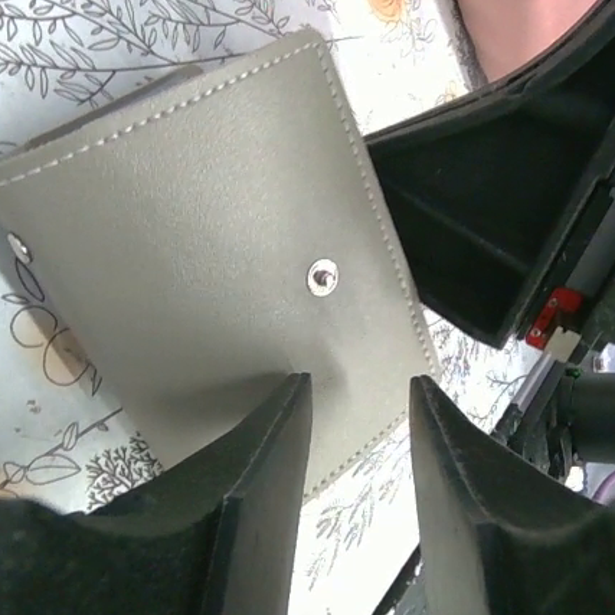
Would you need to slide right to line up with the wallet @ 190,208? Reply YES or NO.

NO

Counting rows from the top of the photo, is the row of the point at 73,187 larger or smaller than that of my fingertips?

smaller

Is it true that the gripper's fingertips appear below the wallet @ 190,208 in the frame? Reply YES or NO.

YES

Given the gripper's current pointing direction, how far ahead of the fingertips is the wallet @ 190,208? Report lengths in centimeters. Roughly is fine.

1

